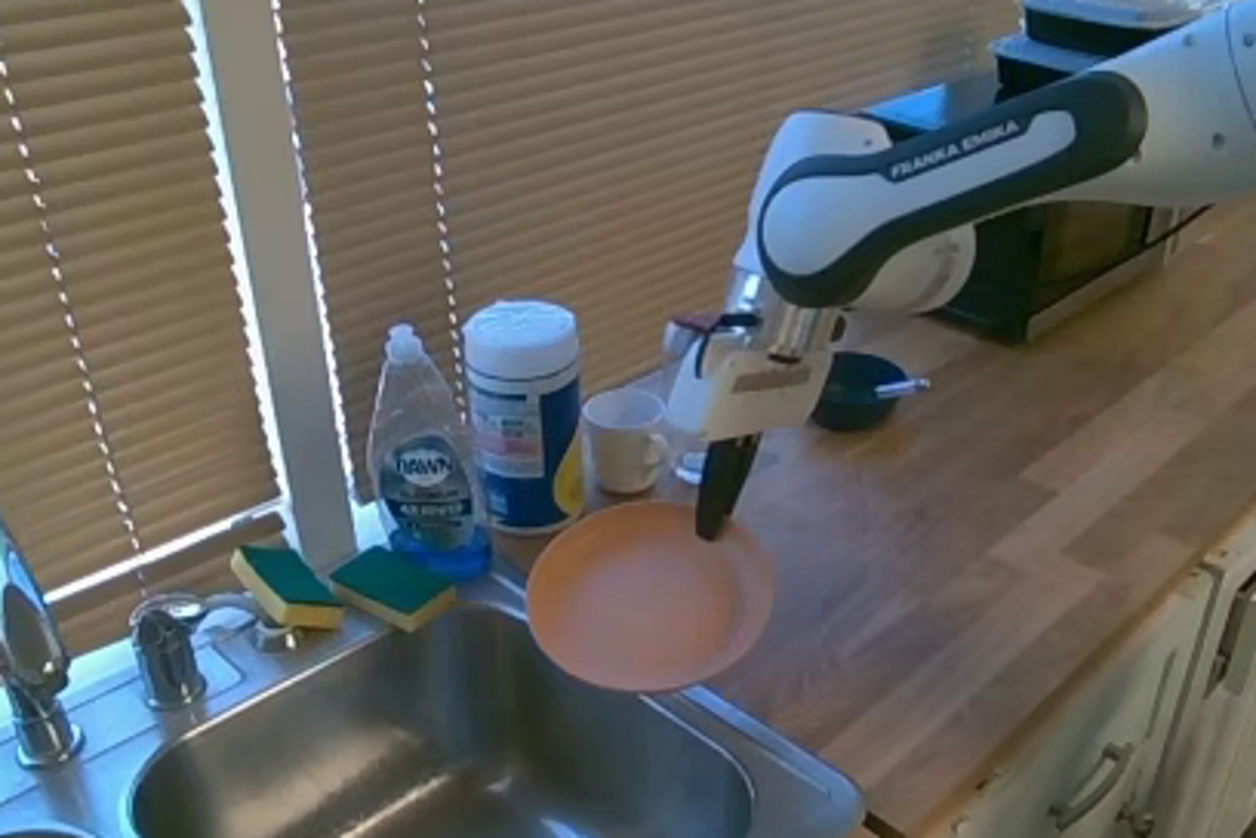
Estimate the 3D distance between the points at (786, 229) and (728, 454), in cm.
23.6
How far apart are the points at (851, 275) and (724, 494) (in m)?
0.27
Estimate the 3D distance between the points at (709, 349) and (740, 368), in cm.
3.4
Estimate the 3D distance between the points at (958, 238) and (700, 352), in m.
0.20
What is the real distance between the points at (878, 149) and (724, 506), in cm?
30.9
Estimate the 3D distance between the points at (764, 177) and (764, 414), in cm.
18.8
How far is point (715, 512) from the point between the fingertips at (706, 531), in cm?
2.6
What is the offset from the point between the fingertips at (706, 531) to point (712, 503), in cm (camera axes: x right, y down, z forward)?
0.4, -2.4, -1.9
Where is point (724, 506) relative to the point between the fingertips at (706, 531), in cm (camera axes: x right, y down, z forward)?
1.4, -2.1, -1.8
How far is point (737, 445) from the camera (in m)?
0.99
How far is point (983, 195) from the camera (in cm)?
74.6
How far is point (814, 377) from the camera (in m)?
1.05
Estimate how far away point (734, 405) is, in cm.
94.5
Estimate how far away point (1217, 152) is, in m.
0.71
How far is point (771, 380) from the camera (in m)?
0.99
